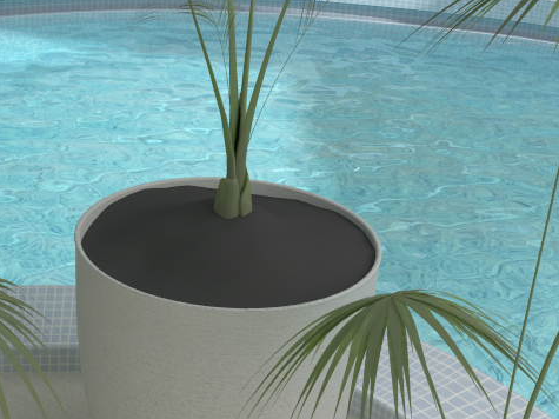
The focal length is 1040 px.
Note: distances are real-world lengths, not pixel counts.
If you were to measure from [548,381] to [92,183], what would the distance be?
7.42 ft

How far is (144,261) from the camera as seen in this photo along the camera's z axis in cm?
215

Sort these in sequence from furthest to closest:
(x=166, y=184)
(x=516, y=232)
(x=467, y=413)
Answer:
(x=516, y=232)
(x=467, y=413)
(x=166, y=184)

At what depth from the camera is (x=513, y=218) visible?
4.79m

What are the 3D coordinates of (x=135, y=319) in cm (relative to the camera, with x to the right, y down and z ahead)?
(-28, 21, 203)

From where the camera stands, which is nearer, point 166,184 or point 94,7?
point 166,184

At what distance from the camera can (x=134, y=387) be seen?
2.10 m

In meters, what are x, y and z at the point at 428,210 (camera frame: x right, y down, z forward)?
(0.69, 0.00, 4.80)

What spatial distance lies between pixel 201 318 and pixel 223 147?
339 centimetres

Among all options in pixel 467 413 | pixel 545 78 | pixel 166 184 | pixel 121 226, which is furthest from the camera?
pixel 545 78

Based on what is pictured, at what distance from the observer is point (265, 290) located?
2.06 metres

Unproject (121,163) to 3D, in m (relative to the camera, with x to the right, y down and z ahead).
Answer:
(-0.76, -0.22, 5.02)

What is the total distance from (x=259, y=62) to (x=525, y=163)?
82.1 inches

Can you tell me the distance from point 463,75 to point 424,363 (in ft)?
18.5

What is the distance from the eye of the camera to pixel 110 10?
25.5ft

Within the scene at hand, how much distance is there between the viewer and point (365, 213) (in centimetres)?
470

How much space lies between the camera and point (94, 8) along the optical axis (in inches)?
307

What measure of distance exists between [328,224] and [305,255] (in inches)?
9.7

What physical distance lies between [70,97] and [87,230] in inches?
146

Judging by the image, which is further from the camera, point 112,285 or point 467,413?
point 467,413

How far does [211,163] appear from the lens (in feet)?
16.8

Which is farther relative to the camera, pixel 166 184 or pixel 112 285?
pixel 166 184

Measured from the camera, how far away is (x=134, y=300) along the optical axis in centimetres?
202
